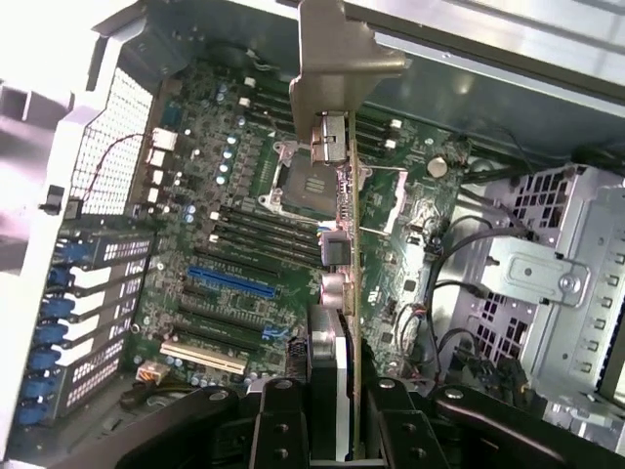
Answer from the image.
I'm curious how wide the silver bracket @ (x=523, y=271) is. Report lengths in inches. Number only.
1.9

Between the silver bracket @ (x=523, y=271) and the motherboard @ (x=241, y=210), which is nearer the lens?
silver bracket

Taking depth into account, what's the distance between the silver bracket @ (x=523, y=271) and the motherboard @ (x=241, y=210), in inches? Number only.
10.3

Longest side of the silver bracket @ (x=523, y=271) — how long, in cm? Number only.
8.6

